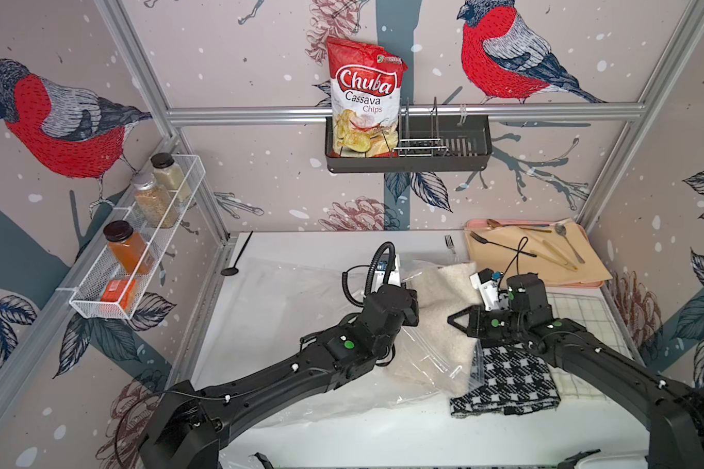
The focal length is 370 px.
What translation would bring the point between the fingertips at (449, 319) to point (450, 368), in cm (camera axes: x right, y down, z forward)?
-1.5, 8.4, -9.7
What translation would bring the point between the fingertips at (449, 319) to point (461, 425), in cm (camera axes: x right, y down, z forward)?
2.7, 23.9, -0.3
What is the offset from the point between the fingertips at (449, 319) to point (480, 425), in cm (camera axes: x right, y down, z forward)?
7.0, 23.7, -0.7
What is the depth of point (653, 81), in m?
0.90
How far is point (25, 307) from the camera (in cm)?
60.2
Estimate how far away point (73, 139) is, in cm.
70.8
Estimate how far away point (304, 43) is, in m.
0.85
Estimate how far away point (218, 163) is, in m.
1.10
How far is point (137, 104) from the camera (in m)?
0.88
